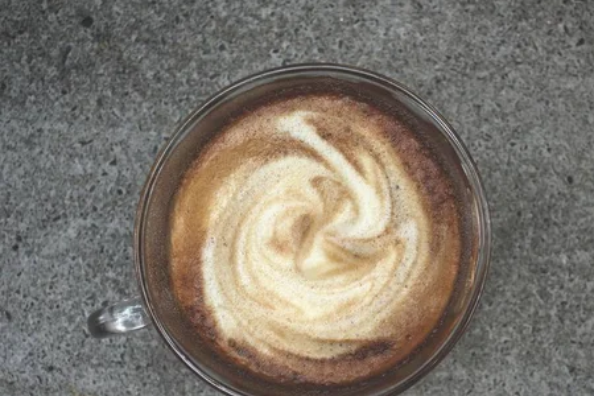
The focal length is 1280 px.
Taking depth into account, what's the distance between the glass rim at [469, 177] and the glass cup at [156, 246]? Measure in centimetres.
8.9 cm
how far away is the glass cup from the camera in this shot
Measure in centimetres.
35.4 cm
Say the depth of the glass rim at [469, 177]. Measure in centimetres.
35.3 cm
